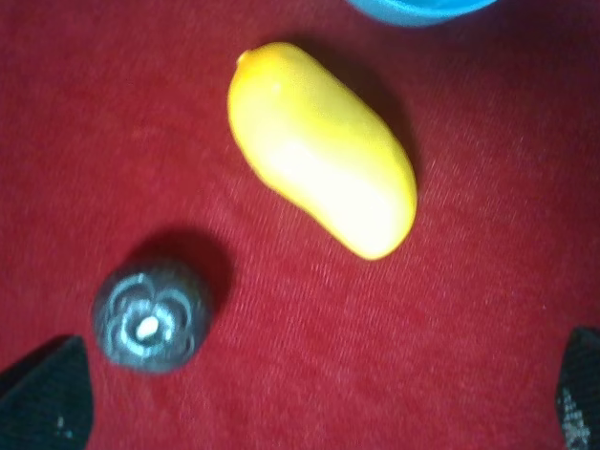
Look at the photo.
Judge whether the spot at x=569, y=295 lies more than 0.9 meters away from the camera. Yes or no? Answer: No
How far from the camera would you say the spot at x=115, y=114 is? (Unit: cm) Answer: Approx. 31.3 centimeters
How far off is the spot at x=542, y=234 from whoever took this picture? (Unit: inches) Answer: Approx. 13.6 inches
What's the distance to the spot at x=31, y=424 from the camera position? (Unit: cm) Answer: Approx. 10.0 centimeters
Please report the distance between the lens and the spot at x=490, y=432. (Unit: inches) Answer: Approx. 14.1 inches
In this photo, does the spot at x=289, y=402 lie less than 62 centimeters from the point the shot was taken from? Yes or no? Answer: Yes
